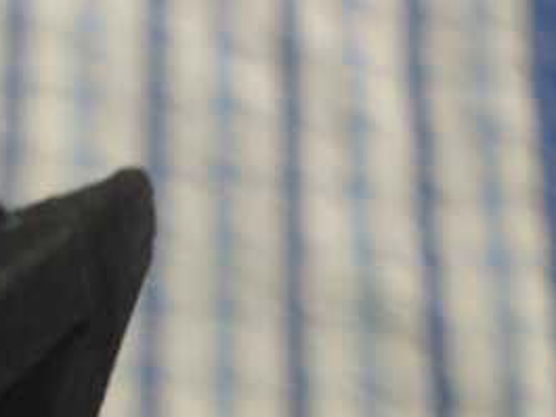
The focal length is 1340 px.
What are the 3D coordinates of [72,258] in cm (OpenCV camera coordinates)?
(-2.0, 0.5, 13.4)

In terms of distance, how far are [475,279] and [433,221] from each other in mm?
14

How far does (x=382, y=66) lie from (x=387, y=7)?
0.01 meters

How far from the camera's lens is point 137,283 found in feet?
0.53

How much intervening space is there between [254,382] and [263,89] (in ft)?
0.19

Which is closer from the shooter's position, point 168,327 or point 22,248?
point 22,248

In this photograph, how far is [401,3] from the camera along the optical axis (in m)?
0.28

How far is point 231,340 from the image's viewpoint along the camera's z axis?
25.4cm

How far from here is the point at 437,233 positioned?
264mm

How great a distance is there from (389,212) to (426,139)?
0.059 feet

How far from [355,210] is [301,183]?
12mm

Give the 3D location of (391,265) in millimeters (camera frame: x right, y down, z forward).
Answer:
(22, 11, 262)

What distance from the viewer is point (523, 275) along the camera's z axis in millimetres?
264

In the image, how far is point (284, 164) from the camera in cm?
26.5

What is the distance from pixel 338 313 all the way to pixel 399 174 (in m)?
0.03

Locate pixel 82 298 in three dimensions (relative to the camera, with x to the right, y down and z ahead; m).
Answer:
(-0.020, 0.009, 0.139)

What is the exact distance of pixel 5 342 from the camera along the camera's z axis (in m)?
0.12

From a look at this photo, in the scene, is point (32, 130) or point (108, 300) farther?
point (32, 130)

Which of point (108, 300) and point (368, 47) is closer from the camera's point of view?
point (108, 300)

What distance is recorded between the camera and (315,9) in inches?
10.87

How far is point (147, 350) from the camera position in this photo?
0.25 metres
